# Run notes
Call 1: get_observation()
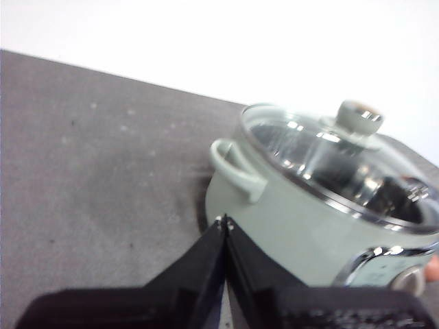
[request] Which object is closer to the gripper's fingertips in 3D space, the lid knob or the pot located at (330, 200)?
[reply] the pot
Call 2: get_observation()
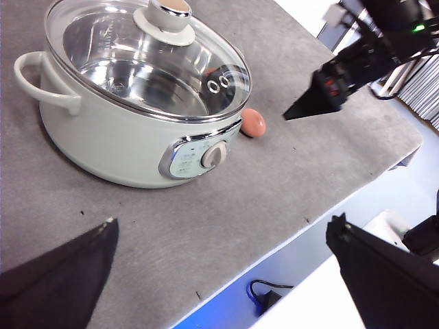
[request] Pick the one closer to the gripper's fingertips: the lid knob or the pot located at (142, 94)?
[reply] the lid knob
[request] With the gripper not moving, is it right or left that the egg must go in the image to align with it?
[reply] left
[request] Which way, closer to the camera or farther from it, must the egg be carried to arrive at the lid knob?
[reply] closer
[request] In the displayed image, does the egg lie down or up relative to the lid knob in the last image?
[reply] down
